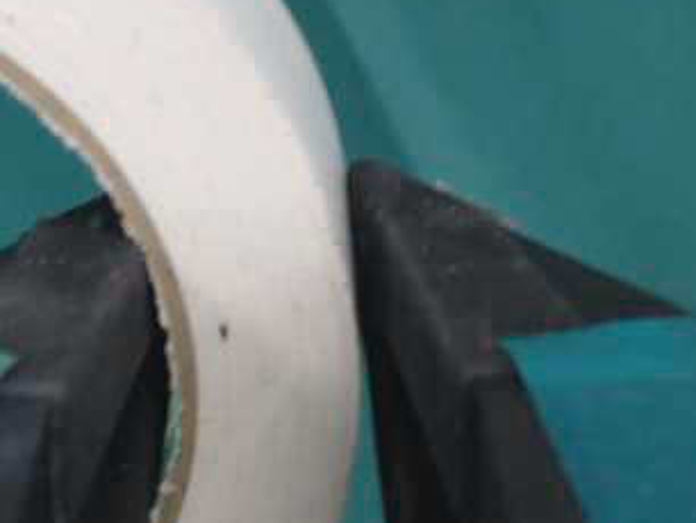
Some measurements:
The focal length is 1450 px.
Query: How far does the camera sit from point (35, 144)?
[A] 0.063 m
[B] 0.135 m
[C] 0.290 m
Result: C
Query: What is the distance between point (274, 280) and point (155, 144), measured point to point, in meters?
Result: 0.016 m.
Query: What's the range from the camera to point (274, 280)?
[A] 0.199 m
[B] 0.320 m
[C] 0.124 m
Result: C
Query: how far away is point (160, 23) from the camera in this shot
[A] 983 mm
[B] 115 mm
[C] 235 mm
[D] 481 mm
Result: B
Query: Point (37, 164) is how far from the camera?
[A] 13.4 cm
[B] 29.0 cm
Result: B
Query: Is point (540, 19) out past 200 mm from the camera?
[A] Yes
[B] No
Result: A
